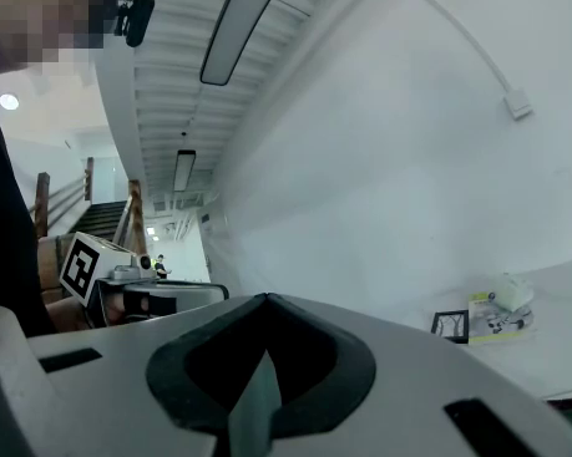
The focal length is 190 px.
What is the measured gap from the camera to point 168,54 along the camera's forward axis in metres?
0.824

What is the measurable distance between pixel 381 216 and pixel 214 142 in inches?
82.39

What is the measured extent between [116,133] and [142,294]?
1.839 metres

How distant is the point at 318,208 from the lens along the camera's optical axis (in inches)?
46.83

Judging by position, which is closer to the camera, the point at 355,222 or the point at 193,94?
the point at 355,222

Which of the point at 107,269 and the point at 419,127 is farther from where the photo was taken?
the point at 419,127

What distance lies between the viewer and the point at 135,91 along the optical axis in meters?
0.979

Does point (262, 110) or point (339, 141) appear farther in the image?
point (262, 110)

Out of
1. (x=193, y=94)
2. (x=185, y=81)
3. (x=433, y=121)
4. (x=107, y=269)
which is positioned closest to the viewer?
(x=107, y=269)

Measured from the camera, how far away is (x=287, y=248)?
153.0 centimetres

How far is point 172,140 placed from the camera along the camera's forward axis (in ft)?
5.779

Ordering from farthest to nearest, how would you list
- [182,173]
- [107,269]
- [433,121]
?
[182,173] → [433,121] → [107,269]

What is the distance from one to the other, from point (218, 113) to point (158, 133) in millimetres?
688

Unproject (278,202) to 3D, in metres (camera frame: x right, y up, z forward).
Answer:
(-0.060, 0.212, 1.517)

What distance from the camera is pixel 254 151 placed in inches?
65.99

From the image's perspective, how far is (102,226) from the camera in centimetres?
215.5

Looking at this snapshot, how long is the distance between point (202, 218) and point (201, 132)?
160.2cm

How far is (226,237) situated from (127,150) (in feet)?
5.360

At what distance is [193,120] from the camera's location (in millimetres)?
1587

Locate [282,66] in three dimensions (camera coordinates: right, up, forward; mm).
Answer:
(-6, 1248, 1153)

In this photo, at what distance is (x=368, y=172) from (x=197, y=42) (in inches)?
54.77

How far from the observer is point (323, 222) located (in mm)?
1176

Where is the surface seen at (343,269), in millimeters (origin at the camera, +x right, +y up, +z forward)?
(344, -249, 1116)
